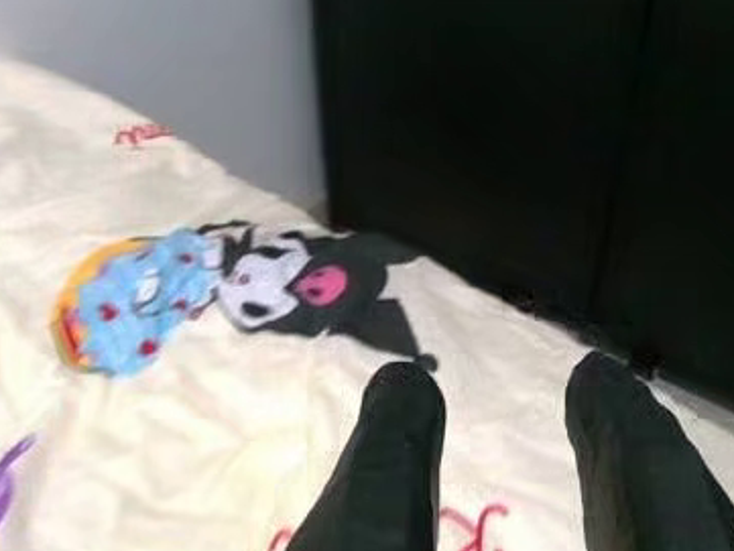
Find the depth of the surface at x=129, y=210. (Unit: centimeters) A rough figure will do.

69 cm

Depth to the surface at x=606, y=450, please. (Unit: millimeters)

85 mm

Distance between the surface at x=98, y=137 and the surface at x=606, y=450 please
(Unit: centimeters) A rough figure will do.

74 cm

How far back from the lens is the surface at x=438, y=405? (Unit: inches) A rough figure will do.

4 in

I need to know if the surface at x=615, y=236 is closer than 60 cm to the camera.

no

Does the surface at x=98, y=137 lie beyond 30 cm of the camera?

yes

